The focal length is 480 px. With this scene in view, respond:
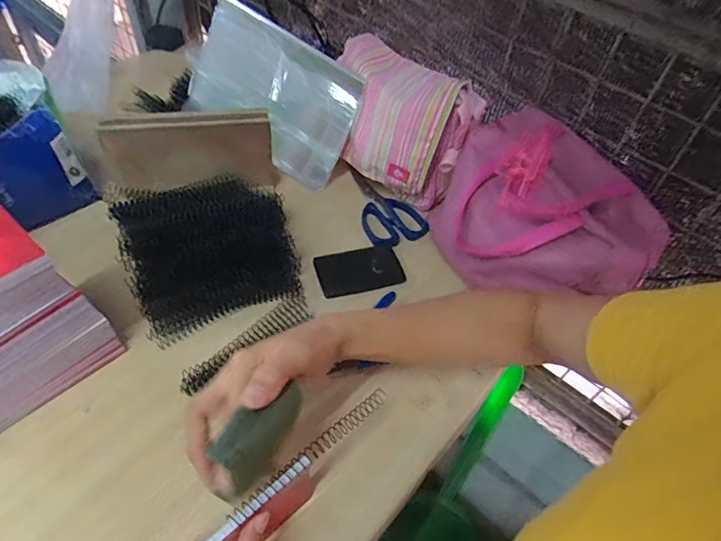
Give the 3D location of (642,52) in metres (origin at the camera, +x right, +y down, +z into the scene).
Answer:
(0.321, -0.248, 0.546)

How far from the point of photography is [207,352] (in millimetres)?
513

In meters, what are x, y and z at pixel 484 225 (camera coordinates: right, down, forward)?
(0.145, -0.053, 0.560)

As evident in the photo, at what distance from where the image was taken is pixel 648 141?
596 millimetres

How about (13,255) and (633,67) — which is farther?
(633,67)

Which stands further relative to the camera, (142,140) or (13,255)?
(142,140)

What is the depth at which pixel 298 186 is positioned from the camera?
725mm

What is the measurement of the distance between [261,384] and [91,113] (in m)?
0.685

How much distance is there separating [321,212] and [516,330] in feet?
1.106

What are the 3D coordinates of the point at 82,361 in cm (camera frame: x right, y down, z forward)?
(-27.2, 8.9, 47.0)

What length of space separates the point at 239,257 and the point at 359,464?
0.267m

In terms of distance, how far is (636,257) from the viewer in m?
0.493

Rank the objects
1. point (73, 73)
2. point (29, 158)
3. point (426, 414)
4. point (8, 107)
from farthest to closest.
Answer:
point (73, 73) → point (8, 107) → point (29, 158) → point (426, 414)

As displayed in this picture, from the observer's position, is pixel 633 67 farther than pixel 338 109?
No

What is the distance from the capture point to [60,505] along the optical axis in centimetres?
40.6

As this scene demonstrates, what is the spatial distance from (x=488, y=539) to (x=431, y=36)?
120.3cm

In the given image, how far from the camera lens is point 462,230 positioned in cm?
56.9

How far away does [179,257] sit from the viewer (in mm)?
546

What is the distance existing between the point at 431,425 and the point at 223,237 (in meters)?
0.310

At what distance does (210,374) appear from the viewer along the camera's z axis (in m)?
0.491

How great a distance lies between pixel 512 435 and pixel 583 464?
12.9 centimetres

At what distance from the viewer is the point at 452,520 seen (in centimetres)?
126.9

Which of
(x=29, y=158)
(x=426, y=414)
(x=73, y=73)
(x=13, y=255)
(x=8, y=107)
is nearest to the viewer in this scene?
(x=13, y=255)
